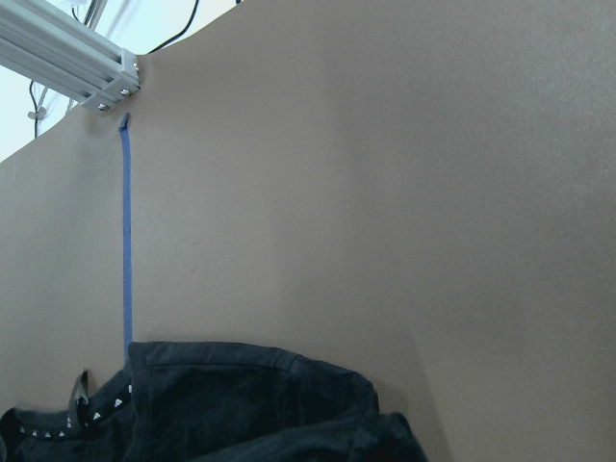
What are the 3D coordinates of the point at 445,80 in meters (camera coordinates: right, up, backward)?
(0.081, 0.088, -0.264)

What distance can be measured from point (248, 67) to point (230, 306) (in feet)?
0.614

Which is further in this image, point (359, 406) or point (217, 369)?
point (217, 369)

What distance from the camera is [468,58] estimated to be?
25.9 centimetres

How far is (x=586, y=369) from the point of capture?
0.648ft

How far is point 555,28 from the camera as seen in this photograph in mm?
237

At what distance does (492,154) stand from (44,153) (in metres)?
0.469

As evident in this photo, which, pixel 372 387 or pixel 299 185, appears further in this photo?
pixel 299 185

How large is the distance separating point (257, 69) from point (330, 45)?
0.212 ft

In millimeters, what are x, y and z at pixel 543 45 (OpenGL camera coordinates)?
(126, 99, -238)

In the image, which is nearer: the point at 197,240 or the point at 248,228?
the point at 248,228

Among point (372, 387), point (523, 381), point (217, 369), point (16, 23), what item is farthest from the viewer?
point (16, 23)

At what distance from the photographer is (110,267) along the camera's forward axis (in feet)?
1.277

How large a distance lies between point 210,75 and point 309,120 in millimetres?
119

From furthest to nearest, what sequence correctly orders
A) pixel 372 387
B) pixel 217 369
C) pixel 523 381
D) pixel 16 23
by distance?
1. pixel 16 23
2. pixel 217 369
3. pixel 372 387
4. pixel 523 381

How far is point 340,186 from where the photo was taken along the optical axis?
0.285 m

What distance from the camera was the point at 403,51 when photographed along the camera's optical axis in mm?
283

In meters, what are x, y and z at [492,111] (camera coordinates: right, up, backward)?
(0.101, 0.065, -0.245)

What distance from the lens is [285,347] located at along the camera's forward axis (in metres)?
0.280

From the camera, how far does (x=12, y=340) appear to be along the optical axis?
1.462ft

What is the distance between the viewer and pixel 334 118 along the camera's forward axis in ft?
0.982

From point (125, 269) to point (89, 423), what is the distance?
4.85 inches

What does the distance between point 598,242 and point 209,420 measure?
0.250 meters
